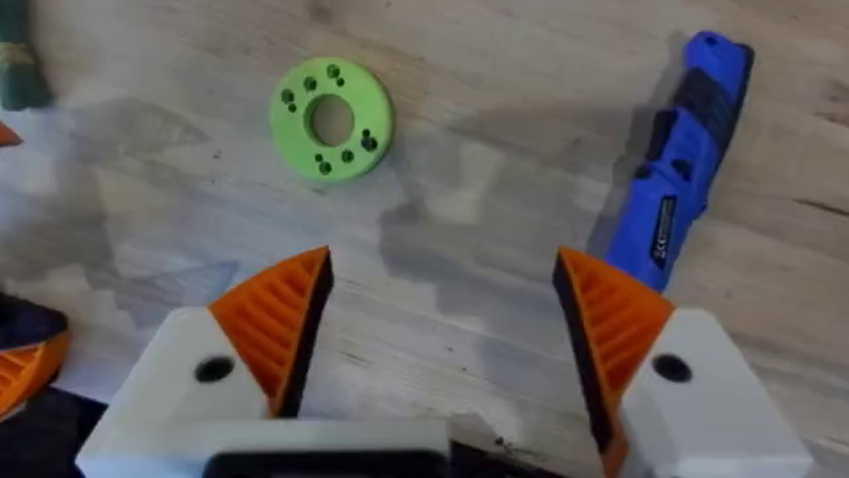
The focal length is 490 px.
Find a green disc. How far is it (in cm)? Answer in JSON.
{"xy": [333, 117], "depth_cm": 36.6}
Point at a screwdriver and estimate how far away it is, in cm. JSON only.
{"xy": [681, 162], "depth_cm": 33.9}
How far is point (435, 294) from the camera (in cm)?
39.6
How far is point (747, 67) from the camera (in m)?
0.330
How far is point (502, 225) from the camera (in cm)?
38.2
